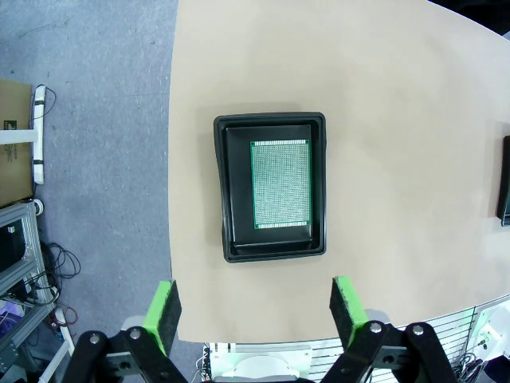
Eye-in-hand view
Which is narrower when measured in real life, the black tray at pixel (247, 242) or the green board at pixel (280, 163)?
green board
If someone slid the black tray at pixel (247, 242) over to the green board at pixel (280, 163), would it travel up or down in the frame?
up
